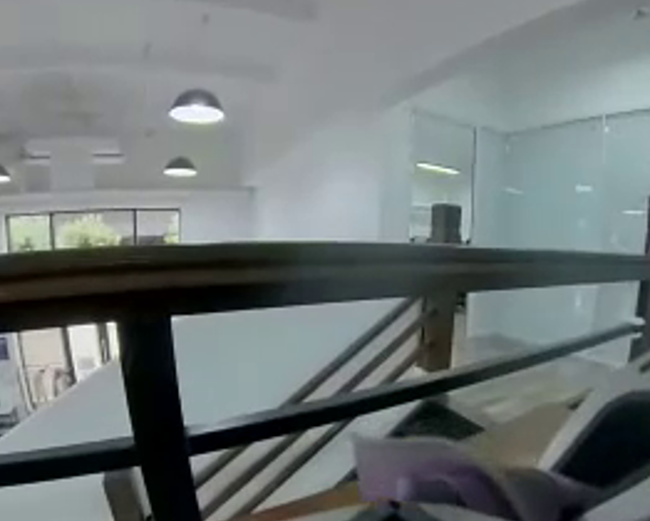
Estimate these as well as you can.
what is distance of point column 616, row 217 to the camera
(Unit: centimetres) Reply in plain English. Point column 616, row 217 sits about 282 centimeters away.
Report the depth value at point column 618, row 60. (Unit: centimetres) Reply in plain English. Maybe 261 centimeters.
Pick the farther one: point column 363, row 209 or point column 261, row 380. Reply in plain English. The farther one is point column 363, row 209.
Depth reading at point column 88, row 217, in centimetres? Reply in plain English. I'd estimate 543 centimeters.
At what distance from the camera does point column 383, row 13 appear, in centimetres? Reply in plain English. 279 centimeters, roughly.
